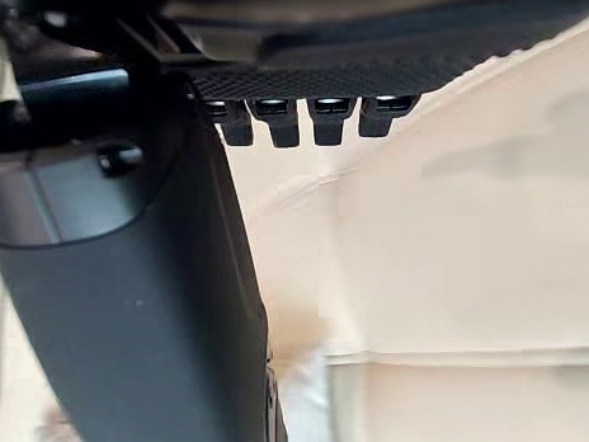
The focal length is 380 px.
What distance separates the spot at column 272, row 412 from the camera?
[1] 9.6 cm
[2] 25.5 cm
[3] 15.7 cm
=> 1
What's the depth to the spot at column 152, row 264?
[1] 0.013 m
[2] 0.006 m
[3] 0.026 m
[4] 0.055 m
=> 4
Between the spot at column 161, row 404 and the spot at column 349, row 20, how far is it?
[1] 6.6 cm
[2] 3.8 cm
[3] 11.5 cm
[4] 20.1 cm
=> 1
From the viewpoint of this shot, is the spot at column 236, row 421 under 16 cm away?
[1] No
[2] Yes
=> 2
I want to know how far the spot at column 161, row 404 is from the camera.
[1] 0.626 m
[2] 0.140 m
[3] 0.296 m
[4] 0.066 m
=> 4
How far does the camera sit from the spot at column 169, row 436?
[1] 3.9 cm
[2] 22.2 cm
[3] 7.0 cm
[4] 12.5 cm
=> 3
